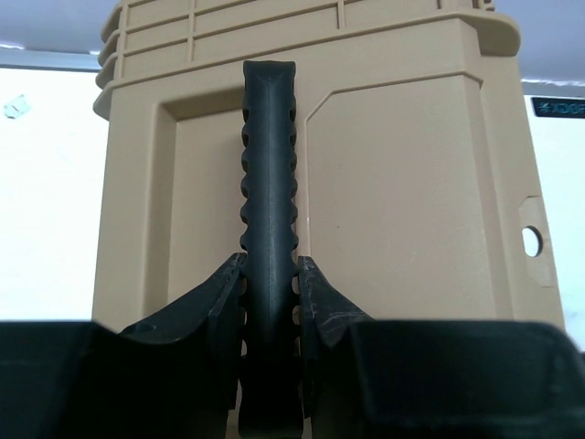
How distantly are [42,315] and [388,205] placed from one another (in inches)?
15.33

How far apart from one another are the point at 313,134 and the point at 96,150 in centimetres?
35.0

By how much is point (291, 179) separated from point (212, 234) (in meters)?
0.09

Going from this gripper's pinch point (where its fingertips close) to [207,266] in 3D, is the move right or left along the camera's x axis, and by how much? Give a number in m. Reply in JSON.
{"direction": "left", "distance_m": 0.037}

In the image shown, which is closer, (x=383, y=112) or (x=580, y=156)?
(x=383, y=112)

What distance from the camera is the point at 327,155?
16.3 cm

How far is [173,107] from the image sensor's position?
0.21 m

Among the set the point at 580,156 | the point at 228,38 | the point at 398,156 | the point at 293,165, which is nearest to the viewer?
the point at 293,165

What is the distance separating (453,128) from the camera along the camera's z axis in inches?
6.01

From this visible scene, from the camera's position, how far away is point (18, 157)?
0.41 metres

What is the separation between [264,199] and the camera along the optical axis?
0.12 meters

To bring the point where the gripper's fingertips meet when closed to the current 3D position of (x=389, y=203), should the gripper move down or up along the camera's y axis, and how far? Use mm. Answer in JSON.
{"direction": "up", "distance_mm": 25}

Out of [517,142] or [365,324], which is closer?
[365,324]

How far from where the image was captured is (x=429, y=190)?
0.487 feet

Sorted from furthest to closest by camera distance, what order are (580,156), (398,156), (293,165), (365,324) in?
(580,156), (398,156), (293,165), (365,324)

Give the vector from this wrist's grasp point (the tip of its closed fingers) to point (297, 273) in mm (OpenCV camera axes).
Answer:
(9, 1, -25)

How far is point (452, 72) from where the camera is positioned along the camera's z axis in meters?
0.16

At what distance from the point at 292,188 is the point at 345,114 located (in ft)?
0.20

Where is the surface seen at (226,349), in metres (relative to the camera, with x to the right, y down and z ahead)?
(-0.016, 0.034, 0.095)

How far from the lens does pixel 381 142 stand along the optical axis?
0.16 meters

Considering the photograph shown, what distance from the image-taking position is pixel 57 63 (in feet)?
1.45

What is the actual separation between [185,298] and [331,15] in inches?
6.37

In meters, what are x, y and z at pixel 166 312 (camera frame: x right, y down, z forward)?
(-0.029, 0.022, 0.087)

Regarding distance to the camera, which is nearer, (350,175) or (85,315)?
(350,175)

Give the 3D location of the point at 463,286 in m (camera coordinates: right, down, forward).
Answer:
(0.068, 0.024, 0.137)

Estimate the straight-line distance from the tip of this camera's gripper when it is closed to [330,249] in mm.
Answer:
25

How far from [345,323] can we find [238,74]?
0.526 feet
